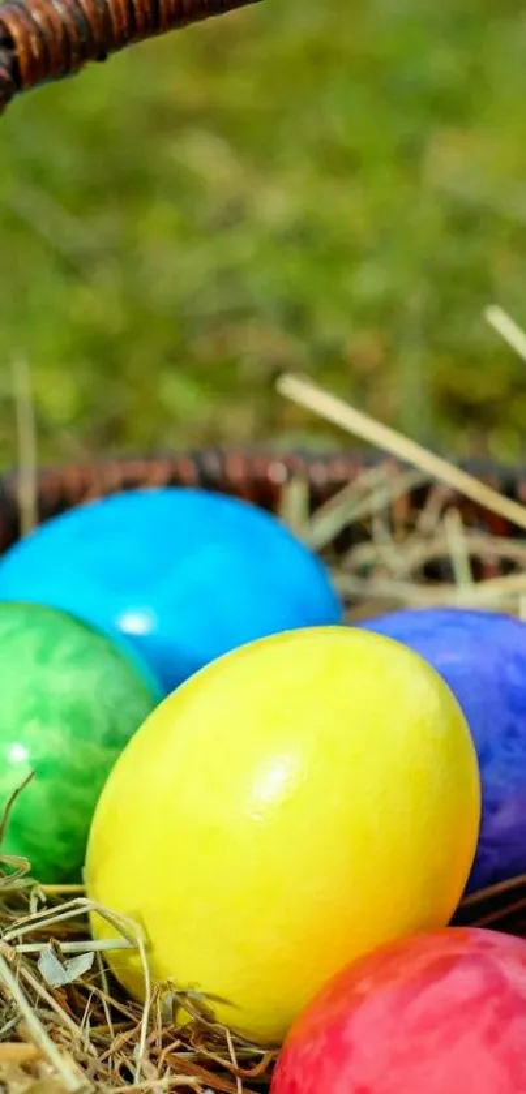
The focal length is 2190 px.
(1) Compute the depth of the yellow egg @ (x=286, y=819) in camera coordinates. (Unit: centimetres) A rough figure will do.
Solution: Roughly 27 centimetres from the viewpoint.
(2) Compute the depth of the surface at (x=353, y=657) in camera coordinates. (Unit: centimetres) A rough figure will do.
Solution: Roughly 28 centimetres from the viewpoint.
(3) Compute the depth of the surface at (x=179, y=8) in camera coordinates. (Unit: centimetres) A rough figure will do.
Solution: Roughly 31 centimetres from the viewpoint.
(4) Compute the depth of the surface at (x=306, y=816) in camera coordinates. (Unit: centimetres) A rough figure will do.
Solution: Roughly 27 centimetres from the viewpoint.
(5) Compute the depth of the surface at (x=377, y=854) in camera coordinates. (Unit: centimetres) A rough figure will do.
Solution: Roughly 27 centimetres from the viewpoint.
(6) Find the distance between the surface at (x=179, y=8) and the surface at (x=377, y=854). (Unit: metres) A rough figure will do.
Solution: Roughly 0.12 metres.
